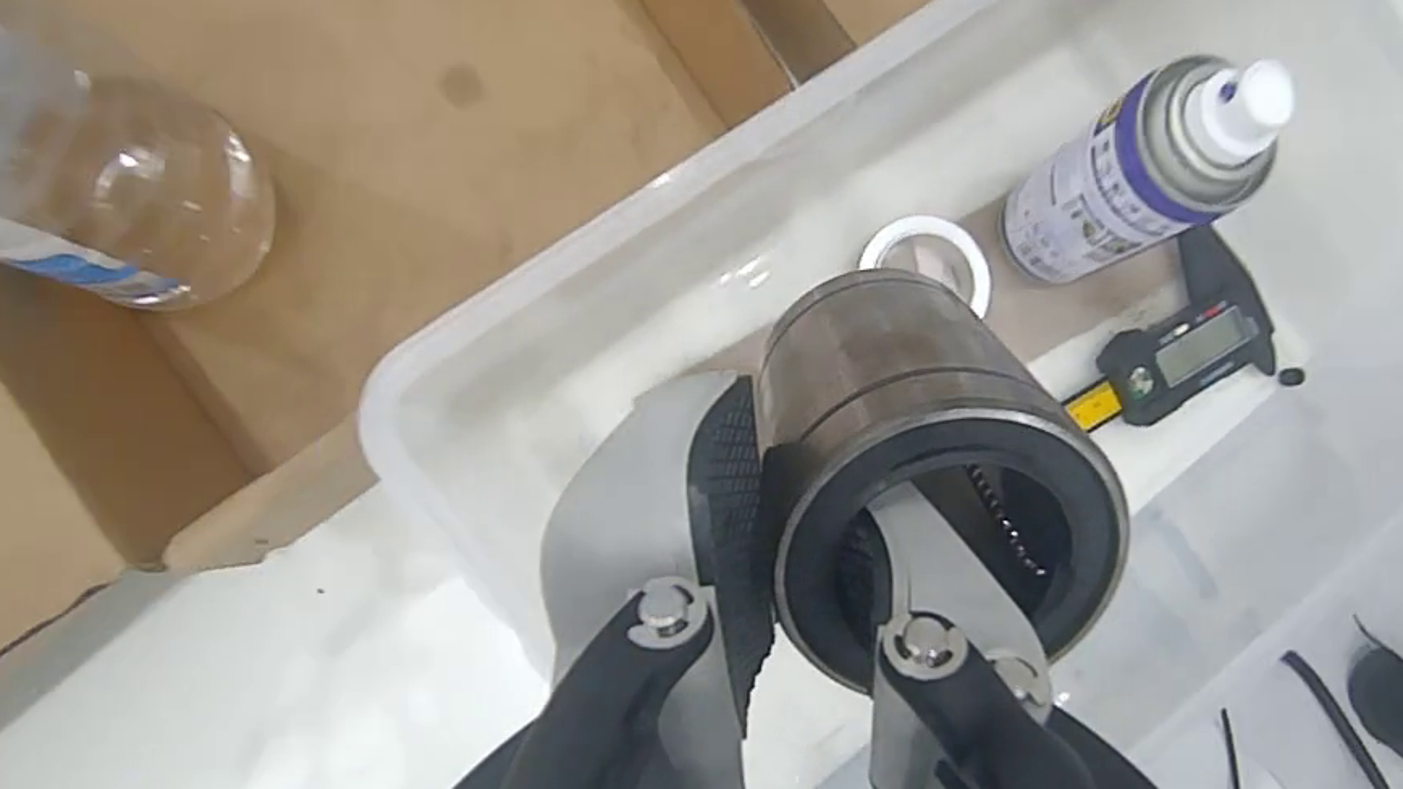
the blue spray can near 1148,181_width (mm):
41
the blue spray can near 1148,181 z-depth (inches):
8.1
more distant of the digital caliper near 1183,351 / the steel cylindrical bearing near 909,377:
digital caliper
